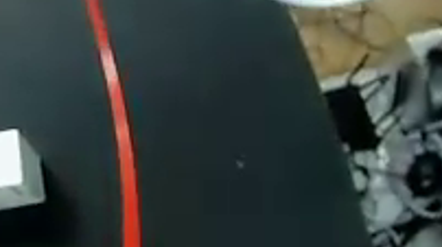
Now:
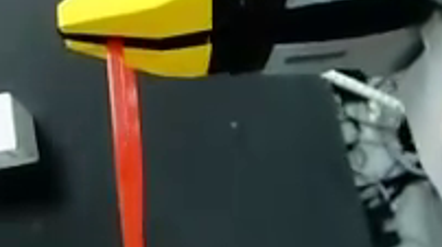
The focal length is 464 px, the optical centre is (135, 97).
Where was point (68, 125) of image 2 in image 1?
[75, 170]
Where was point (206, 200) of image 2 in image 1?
[214, 239]
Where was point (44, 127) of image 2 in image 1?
[51, 169]
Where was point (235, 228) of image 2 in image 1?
out of view
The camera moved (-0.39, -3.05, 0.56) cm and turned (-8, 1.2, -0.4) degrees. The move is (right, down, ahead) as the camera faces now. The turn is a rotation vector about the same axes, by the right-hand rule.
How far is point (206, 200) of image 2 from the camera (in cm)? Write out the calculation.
Match in image 1: (214, 239)
Lens distortion: too large to triangulate
Depth by eye ≈ 56.3 cm
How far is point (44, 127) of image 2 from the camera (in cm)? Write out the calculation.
Match in image 1: (51, 169)
Lens distortion: small
Without the rotation = (51, 169) rotated by (8, -1.2, 0.4) degrees = (42, 103)
Parallax in y = 103 - 127 = -24 px
Pixels from centre = 103 - 97 = 6 px
Depth = (focal length × move down - pixels from centre × move ahead) / parallax = (464 × (-3.05) - 6 × 0.56) / (-24) = (-1415.2 - 3.36) / (-24) = -1418.56 / (-24) = 59.1 cm
